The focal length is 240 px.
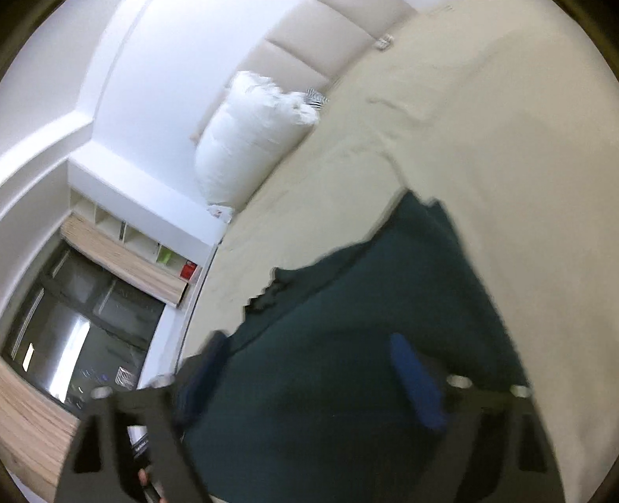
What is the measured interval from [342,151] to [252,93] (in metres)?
0.70

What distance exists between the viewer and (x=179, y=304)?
2.09m

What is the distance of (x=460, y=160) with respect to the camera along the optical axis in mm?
160

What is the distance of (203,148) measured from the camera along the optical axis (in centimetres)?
101.3

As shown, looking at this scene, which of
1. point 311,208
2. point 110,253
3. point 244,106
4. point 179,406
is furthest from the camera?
point 110,253

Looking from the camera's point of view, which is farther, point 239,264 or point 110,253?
point 110,253

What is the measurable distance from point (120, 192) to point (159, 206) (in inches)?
15.16

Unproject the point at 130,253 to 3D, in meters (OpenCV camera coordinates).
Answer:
(-1.724, -0.011, 1.863)

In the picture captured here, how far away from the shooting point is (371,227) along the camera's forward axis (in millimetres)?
219

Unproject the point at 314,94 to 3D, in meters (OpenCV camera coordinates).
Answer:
(0.026, -0.882, 1.149)

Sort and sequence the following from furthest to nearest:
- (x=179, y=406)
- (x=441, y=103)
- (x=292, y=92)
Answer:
(x=292, y=92) → (x=441, y=103) → (x=179, y=406)

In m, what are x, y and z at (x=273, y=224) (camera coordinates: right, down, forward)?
(-0.078, -0.058, 0.518)

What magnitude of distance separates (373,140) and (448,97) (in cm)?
13.4

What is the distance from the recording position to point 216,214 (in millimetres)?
1773

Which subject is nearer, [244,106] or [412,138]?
[412,138]

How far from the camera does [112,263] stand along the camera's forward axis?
171.2 cm

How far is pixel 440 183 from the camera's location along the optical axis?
169mm

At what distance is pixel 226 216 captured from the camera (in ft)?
5.95

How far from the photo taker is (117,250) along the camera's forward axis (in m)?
1.77

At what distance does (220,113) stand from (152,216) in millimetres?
1145

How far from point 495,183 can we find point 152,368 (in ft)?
7.90

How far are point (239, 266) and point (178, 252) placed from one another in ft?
5.40
